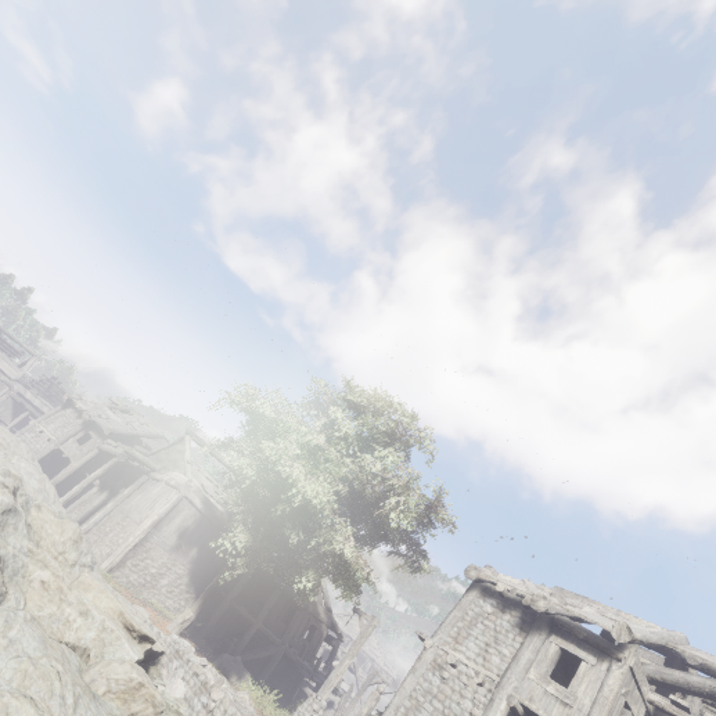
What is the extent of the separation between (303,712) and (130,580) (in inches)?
408

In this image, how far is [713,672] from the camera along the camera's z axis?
1434 cm

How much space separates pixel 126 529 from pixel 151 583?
294 centimetres

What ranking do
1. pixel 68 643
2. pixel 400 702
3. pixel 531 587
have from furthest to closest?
pixel 531 587, pixel 400 702, pixel 68 643

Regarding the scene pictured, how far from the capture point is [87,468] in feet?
103

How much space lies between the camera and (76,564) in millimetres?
11171

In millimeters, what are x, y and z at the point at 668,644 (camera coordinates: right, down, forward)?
(9715, 9097, 13520)

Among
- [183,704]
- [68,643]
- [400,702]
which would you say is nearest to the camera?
[68,643]

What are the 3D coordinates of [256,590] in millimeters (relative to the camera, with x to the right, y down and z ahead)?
(-5945, 13786, 24719)

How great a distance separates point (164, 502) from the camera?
21633 mm

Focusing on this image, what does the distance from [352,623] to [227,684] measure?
192 feet

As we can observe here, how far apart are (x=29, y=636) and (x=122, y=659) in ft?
5.59

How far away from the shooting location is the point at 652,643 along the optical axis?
12.8 metres

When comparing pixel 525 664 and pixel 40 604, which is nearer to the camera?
pixel 40 604

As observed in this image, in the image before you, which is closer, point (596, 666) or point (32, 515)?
point (32, 515)

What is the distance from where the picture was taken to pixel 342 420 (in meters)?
20.0

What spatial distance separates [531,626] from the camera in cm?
1363

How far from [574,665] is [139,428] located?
33.1 meters

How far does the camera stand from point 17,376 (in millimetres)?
42744

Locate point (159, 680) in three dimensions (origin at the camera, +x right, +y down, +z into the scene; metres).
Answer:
(-4.95, 8.11, 10.28)

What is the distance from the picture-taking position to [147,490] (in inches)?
947

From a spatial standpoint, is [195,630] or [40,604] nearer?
[40,604]

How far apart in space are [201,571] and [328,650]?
2835cm
